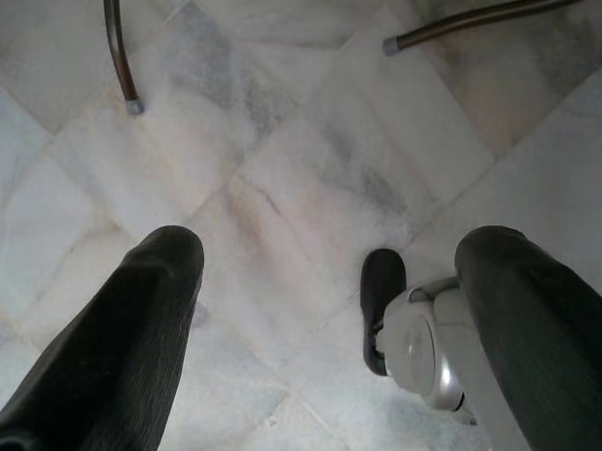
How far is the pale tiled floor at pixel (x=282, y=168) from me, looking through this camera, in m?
I'd estimate 0.625 meters.
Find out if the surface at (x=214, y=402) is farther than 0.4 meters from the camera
Yes
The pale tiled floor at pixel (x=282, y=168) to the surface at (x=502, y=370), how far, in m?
About 0.562 meters, straight-line.
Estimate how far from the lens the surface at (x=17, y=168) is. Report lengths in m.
The surface at (x=17, y=168) sits about 0.651 meters away.
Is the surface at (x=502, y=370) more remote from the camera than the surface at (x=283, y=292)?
No
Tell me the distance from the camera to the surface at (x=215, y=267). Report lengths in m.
Roughly 0.628 meters.
